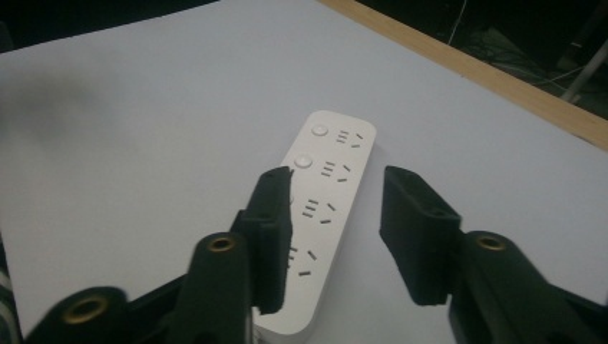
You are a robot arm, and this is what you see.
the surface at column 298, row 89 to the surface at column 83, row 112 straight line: 9.7 inches
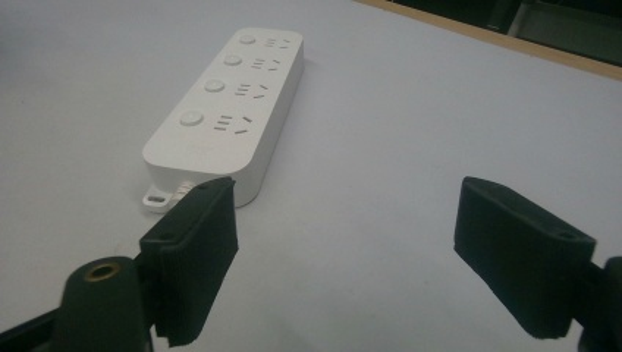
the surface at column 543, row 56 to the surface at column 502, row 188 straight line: 15.6 inches
